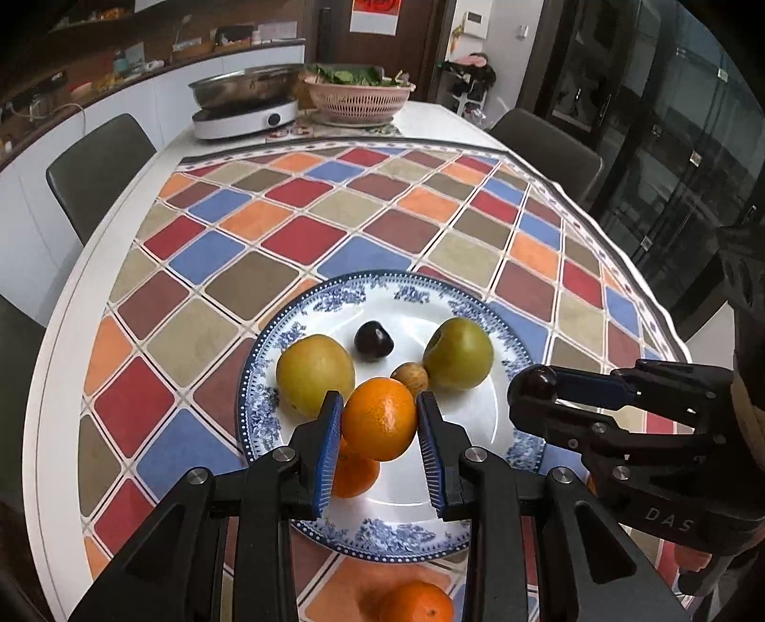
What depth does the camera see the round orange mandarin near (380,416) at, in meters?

~0.103 m

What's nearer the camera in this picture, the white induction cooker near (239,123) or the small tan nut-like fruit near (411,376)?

the small tan nut-like fruit

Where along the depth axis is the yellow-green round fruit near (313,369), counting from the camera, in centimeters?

~15.7 cm

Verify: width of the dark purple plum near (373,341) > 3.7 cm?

no

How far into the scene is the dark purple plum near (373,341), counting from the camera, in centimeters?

~20.0 cm

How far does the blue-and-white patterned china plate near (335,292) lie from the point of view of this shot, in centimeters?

~23.3 cm

